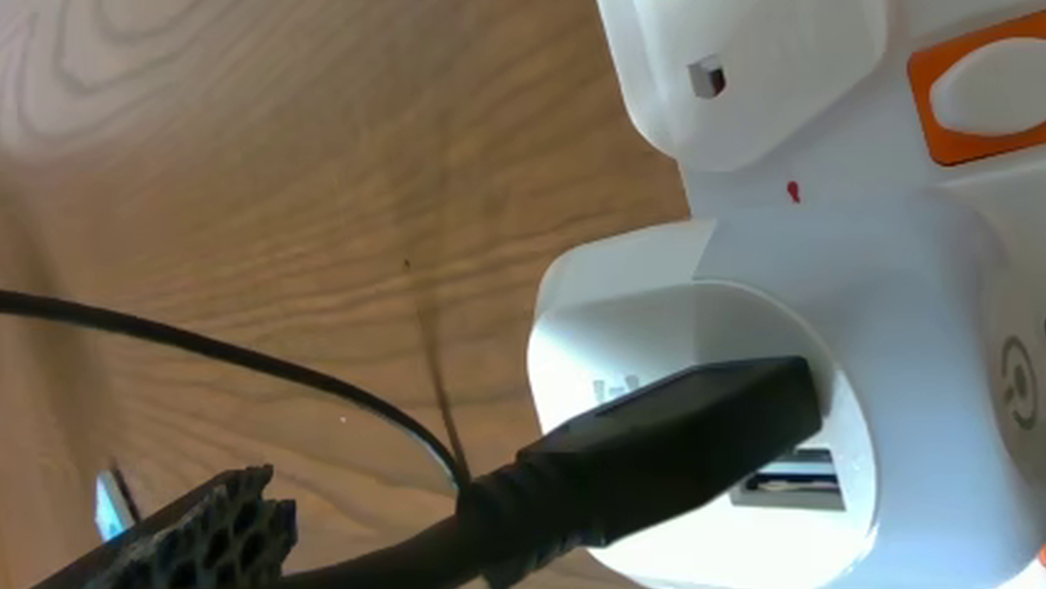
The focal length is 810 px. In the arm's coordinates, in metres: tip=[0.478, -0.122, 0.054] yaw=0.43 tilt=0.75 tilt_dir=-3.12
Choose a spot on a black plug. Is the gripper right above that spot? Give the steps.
Black plug: pixel (649, 456)
Where the gripper would land: (674, 495)
Gap right in the image: about 0.017 m, ignoring height (the point only appears left of the landing spot because of the viewpoint)
Gap up in the image: about 0.020 m
Image right, in the arm's axes = (cos(yaw), sin(yaw)) = (cos(0.43), sin(0.43)) = (0.909, 0.417)
Image up, in the arm's axes = (-sin(yaw), cos(yaw)) = (-0.417, 0.909)
Move = gap right * image right + gap up * image up = 0.017 * (0.909, 0.417) + 0.020 * (-0.417, 0.909) = (0.007, 0.025) m
Goal = tip + move = (0.478, -0.122) + (0.007, 0.025) = (0.485, -0.097) m
Length of the move = sqrt(0.007^2 + 0.025^2) = 0.026 m
Lined up (within 0.02 m)? 0.026 >= 0.02, so no
